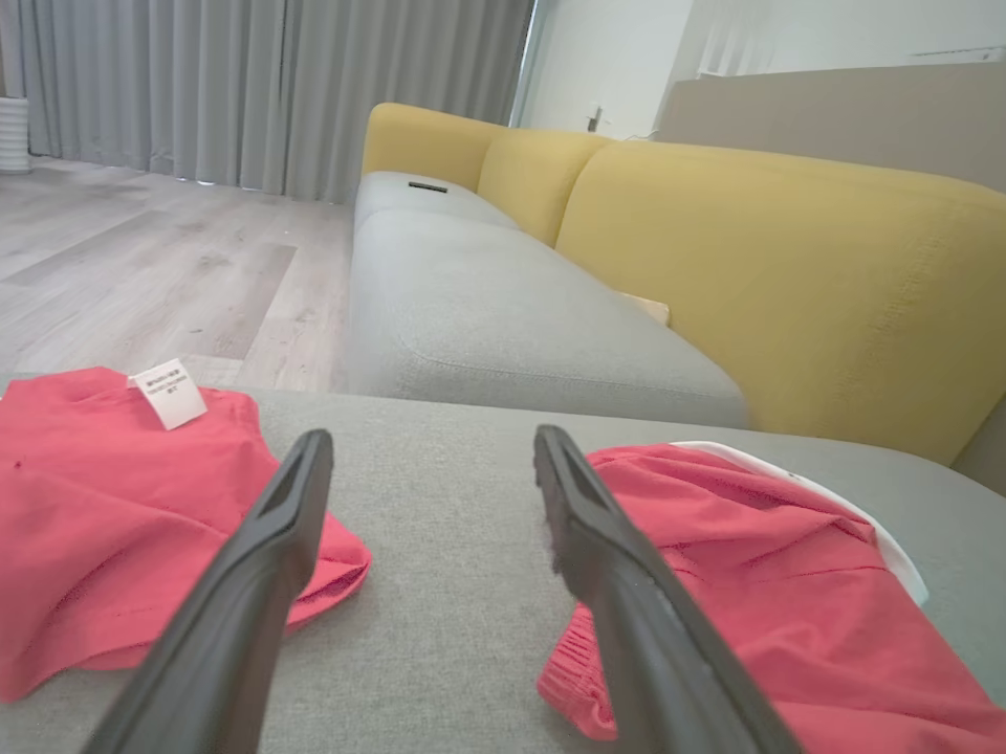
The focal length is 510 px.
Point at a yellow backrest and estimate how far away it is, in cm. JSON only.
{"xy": [860, 281], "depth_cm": 66.2}
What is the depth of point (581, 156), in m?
1.61
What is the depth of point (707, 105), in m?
1.50
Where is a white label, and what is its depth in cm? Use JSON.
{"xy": [166, 385], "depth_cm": 27.3}
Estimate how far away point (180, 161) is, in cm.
331.3
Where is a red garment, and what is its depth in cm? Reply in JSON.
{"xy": [860, 673], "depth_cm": 20.4}
